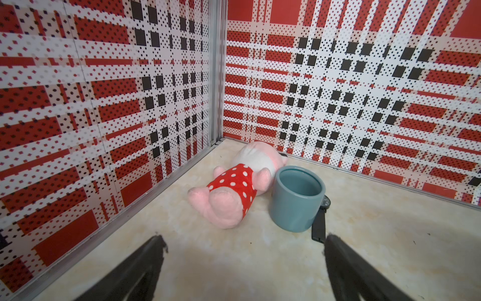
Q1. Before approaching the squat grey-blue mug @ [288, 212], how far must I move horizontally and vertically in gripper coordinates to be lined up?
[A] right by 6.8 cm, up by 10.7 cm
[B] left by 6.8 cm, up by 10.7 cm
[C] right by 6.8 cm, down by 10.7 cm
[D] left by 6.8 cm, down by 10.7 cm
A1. C

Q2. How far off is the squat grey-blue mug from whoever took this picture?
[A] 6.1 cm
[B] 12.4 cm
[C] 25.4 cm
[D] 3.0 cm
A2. C

